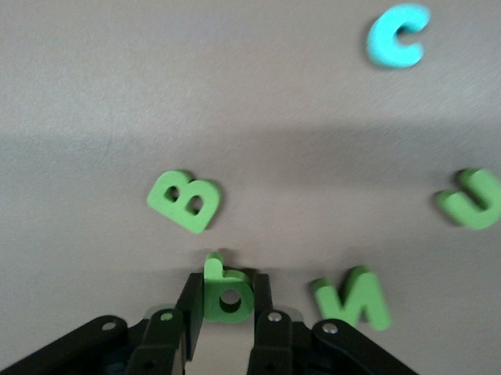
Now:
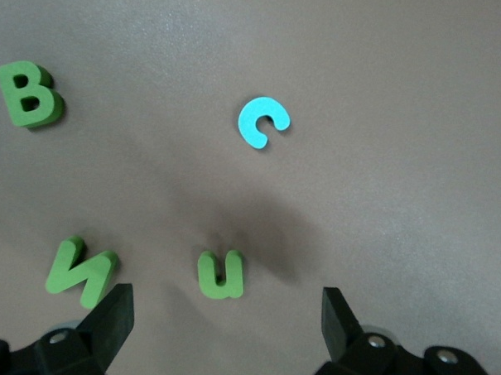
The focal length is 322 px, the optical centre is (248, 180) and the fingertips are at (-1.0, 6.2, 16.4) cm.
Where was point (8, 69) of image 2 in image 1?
[156, 192]
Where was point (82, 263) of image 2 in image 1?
[349, 295]
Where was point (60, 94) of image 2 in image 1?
[209, 178]
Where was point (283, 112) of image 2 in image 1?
[415, 9]
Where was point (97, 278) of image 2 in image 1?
[374, 297]
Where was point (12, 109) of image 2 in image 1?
[185, 221]
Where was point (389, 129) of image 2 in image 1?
out of view
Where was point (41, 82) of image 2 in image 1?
[188, 180]
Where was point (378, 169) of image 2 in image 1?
out of view
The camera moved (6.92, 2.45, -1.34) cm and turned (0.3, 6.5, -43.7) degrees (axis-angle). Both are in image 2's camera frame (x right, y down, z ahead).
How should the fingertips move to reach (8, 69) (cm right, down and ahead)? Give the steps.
Same point in image 1: (156, 192)
Lens distortion: small
Without the rotation = (156, 192) rotated by (-0.3, -6.5, 43.7) degrees = (136, 111)
Shift in x = 136 - 8 = 128 px
Pixels from centre = 136 - 248 = -112 px
Depth = (focal length * move right - pixels from centre * move ahead) / shift = (322 * 6.92 - (-112) * (-1.34)) / 128 = (2228.24 - 150.08) / 128 = 2078.16 / 128 = 16.2 cm
Right of the camera ≈ -12.2 cm
Down from the camera ≈ -5.7 cm
Offset = (right, down, depth) - fingertips = (-12.2, -5.7, 16.2) - (-1.0, 6.2, 16.4) = (-11.2, -11.9, -0.2) cm
Between the fingers? no
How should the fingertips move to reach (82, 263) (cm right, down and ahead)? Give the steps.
Same point in image 1: (349, 295)
Lens distortion: small
Without the rotation = (349, 295) rotated by (-0.3, -6.5, 43.7) degrees = (208, 320)
Shift in x = 208 - 82 = 126 px
Pixels from centre = 208 - 248 = -40 px
Depth = (focal length * move right - pixels from centre * move ahead) / shift = (322 * 6.92 - (-40) * (-1.34)) / 126 = (2228.24 - 53.6) / 126 = 2174.64 / 126 = 17.3 cm
Right of the camera = (x - centre x) * depth / focal length = (82 - 248) * 17.3 / 322 = -8.9 cm
Down from the camera = (y - centre y) * depth / focal length = (263 - 180) * 17.3 / 322 = 4.5 cm
Offset = (right, down, depth) - fingertips = (-8.9, 4.5, 17.3) - (-1.0, 6.2, 16.4) = (-7.9, -1.7, 0.9) cm
Between the fingers? no
